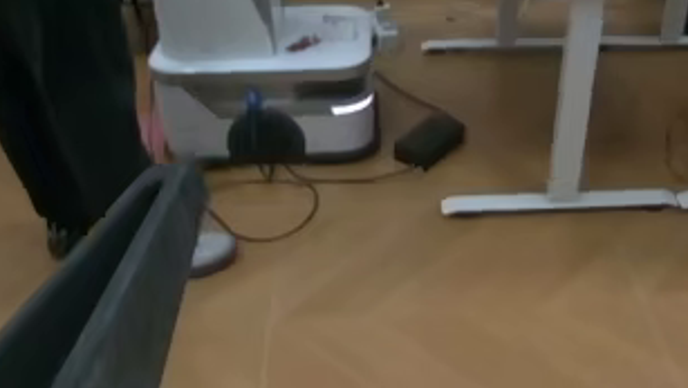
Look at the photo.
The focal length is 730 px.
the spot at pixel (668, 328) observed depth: 1.41 meters
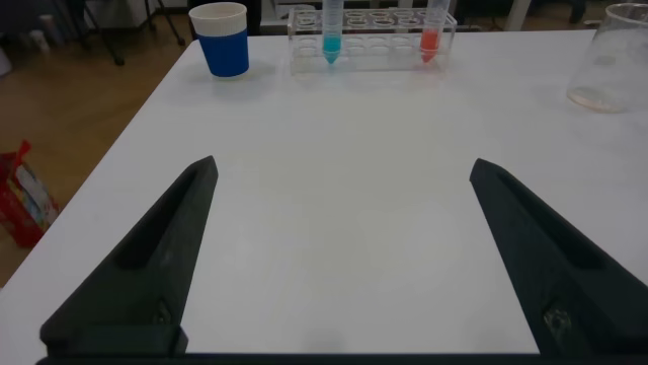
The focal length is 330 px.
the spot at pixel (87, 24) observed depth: 2.65 meters
